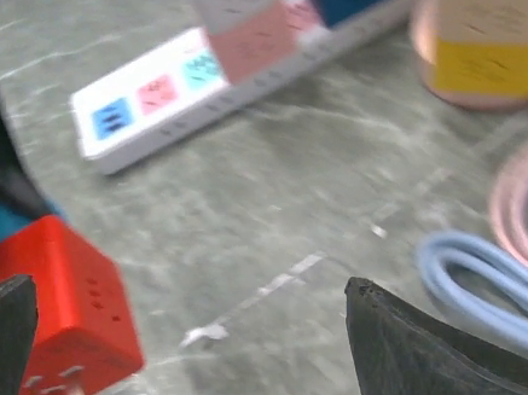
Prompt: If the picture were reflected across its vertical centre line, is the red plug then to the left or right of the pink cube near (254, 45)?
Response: right

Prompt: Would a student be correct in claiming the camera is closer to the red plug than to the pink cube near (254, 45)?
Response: yes

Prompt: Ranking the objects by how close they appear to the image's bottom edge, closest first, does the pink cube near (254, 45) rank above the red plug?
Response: no

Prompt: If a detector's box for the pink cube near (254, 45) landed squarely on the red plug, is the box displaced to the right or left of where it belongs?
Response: left

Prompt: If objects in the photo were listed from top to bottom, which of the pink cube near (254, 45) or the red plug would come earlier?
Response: the pink cube

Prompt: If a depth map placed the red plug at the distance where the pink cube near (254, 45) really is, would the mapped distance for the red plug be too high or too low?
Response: too high

